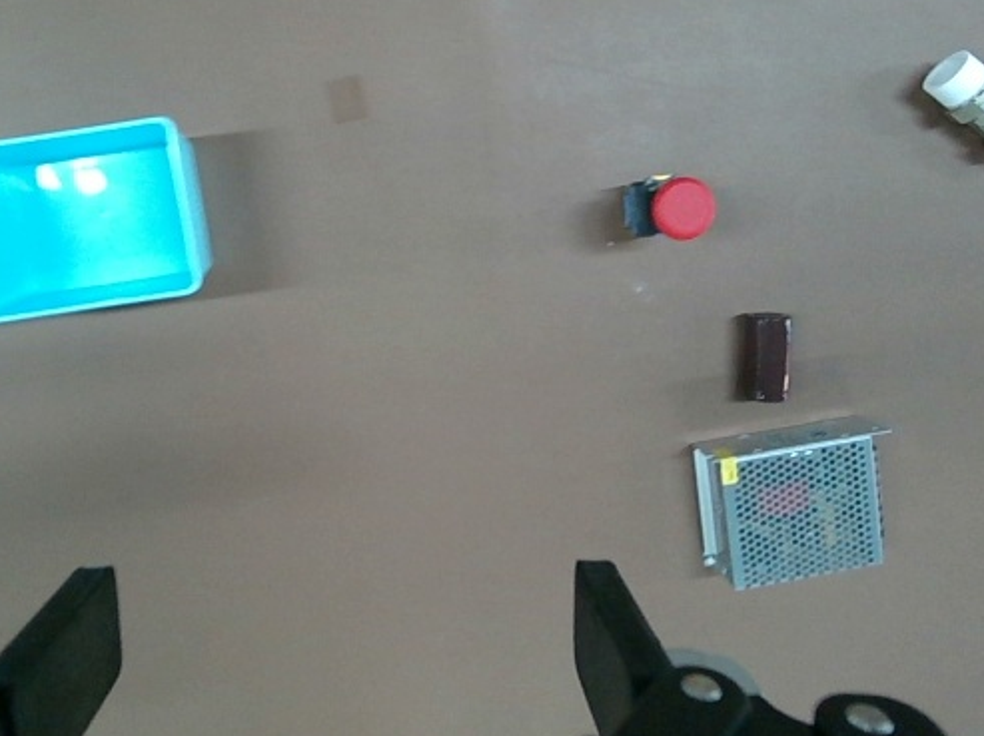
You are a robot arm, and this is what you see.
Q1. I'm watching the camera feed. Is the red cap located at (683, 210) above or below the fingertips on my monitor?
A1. above

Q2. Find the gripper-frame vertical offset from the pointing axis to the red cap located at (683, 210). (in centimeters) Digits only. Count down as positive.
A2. -8.4

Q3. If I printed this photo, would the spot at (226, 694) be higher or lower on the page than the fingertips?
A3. lower

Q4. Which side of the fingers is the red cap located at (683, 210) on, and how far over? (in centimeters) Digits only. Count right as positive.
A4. 18.5

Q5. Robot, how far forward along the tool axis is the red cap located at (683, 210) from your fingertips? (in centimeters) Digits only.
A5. 32.1

